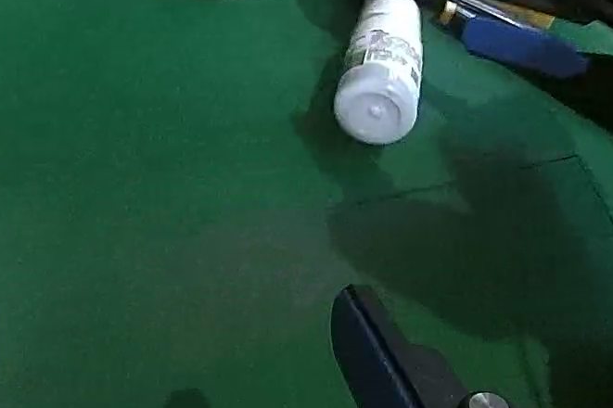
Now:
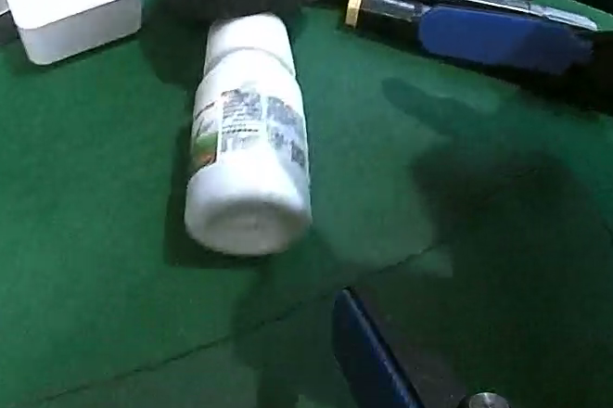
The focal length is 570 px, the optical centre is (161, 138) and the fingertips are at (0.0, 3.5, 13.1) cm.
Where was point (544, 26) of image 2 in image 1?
[553, 42]
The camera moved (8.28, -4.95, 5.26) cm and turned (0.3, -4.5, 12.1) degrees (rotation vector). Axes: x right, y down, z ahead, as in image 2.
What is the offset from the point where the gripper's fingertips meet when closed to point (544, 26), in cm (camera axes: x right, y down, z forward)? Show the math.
Match in image 1: (553, 42)
Lens distortion: too large to triangulate
Depth ≈ 14.8 cm
Right of the camera ≈ 12.1 cm
Down from the camera ≈ -3.5 cm
Offset = (right, down, depth) - fingertips = (12.1, -3.5, 14.8) - (0.0, 3.5, 13.1) = (12.1, -7.0, 1.7) cm
Between the fingers? no
